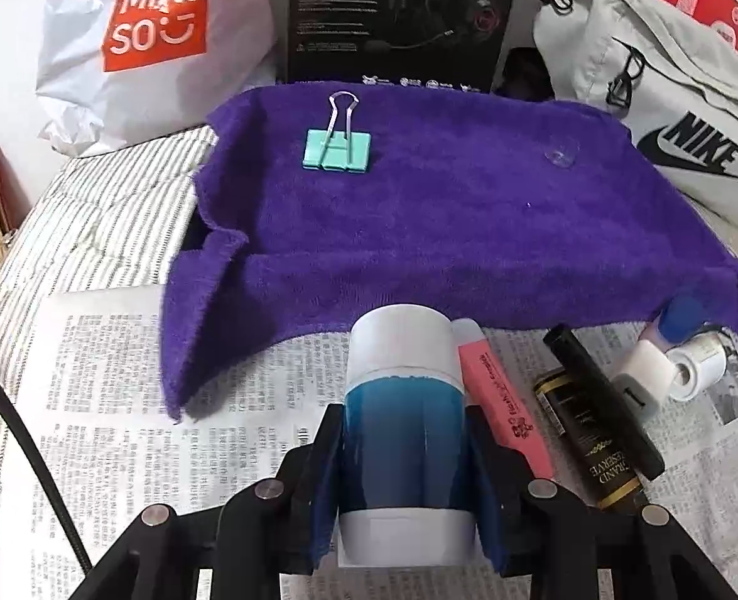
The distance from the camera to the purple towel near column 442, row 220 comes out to 8.5 inches.
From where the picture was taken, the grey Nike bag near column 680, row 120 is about 9.7 inches away.
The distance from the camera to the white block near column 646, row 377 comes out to 5.1 inches.
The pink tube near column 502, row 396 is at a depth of 5.5 inches.
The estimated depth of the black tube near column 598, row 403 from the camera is 5.1 inches.
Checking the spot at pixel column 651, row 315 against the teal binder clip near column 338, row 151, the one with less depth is the spot at pixel column 651, row 315.
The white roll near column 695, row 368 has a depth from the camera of 5.2 inches.
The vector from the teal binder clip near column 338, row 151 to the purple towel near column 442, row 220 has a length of 3.3 inches.
